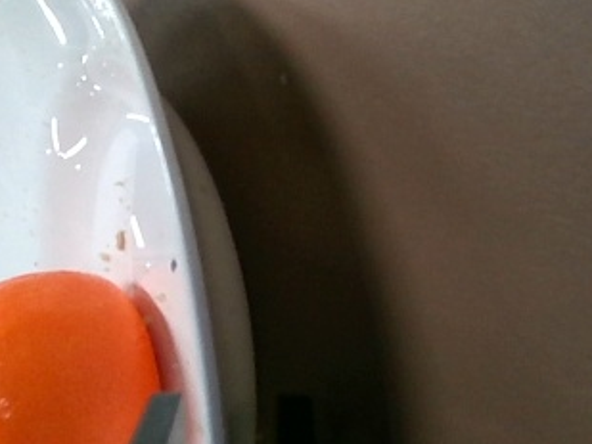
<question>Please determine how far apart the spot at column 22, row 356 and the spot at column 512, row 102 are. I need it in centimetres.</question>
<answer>Roughly 13.8cm.</answer>
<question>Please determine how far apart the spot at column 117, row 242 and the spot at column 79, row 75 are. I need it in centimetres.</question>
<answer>Roughly 5.4cm.</answer>
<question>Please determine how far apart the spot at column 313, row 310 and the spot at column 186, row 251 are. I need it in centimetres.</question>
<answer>Roughly 4.2cm.</answer>
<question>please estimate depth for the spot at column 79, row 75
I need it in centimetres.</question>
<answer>22.7cm, roughly.</answer>
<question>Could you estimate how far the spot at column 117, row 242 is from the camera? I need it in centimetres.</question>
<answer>23.4cm from the camera.</answer>
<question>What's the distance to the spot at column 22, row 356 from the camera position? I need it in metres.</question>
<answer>Its depth is about 0.185m.</answer>
